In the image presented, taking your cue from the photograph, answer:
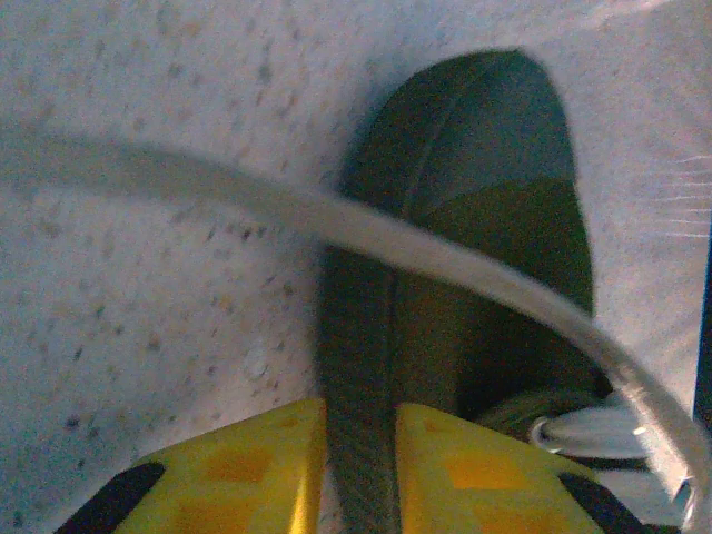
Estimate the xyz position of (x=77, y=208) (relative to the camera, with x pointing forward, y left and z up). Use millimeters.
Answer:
(80, 52, 11)

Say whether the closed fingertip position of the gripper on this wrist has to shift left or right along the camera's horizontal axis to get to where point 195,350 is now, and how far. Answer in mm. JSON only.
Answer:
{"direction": "left", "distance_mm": 38}

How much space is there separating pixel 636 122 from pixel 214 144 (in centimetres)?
32.2

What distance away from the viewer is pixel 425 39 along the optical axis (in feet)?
0.470

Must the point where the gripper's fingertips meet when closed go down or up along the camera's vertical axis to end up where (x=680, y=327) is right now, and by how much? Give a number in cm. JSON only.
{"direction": "down", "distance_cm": 3.3}

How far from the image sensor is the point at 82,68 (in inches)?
3.11

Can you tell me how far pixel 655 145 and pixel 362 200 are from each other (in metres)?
0.349

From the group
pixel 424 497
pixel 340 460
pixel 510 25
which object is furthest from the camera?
pixel 510 25

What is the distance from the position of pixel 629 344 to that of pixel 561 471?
0.332m

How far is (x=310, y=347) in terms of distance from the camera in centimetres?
12.1

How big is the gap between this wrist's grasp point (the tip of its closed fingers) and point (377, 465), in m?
0.016

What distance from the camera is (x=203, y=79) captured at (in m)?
0.094

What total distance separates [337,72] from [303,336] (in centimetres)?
7.3

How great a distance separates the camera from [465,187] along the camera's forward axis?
0.104 metres

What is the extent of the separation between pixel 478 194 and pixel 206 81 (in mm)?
69

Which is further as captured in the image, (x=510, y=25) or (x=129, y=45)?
(x=510, y=25)

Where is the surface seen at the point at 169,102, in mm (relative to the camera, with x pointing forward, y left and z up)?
(90, 39, 34)

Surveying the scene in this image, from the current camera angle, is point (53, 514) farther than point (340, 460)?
No

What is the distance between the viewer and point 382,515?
10.5cm

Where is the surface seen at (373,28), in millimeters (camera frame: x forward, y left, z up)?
(127, -5, 70)

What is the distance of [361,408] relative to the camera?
10.3 centimetres

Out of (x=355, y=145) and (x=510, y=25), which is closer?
(x=355, y=145)

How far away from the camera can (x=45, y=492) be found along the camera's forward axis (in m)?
0.081

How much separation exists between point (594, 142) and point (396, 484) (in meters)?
0.237

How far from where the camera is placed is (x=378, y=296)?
0.097 metres

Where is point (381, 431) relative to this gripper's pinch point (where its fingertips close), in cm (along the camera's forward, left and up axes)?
(0.6, -0.4, -0.4)

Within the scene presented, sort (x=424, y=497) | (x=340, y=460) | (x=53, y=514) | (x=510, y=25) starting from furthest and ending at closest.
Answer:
(x=510, y=25), (x=340, y=460), (x=53, y=514), (x=424, y=497)
